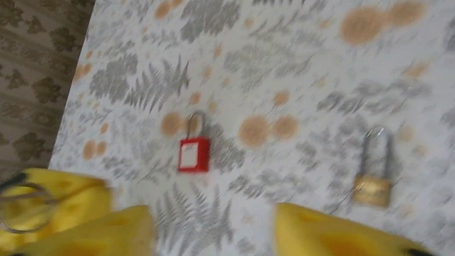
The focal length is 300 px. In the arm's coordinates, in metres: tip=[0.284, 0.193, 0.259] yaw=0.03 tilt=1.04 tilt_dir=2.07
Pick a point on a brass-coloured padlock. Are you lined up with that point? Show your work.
Brass-coloured padlock: at (371, 188)
Going straight down, the gripper lands at: (376, 233)
Error right in the picture ≈ 0.007 m
Error up in the picture ≈ 0.037 m
Picture right, in the arm's axes = (cos(yaw), sin(yaw)) = (cos(0.03), sin(0.03)) = (1.000, 0.030)
Picture up, in the arm's axes = (-sin(yaw), cos(yaw)) = (-0.030, 1.000)
Move = error right × picture right + error up × picture up = 0.007 × (1.000, 0.030) + 0.037 × (-0.030, 1.000) = (0.006, 0.037) m
New position = tip + move = (0.284, 0.193) + (0.006, 0.037) = (0.290, 0.230) m
Distance to move = √(0.006² + 0.037²) = 0.037 m
Lined up (within 0.02 m)? 0.037 ≥ 0.02, so no
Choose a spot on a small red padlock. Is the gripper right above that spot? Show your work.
Small red padlock: at (194, 149)
Going straight down, the gripper lands at: (376, 233)
Error right in the picture ≈ -0.191 m
Error up in the picture ≈ 0.109 m
Picture right, in the arm's axes = (cos(yaw), sin(yaw)) = (cos(0.03), sin(0.03)) = (1.000, 0.030)
Picture up, in the arm's axes = (-sin(yaw), cos(yaw)) = (-0.030, 1.000)
Move = error right × picture right + error up × picture up = -0.191 × (1.000, 0.030) + 0.109 × (-0.030, 1.000) = (-0.194, 0.103) m
New position = tip + move = (0.284, 0.193) + (-0.194, 0.103) = (0.090, 0.296) m
Distance to move = √((-0.194)² + 0.103²) = 0.220 m
Lined up (within 0.02 m)? 0.220 ≥ 0.02, so no
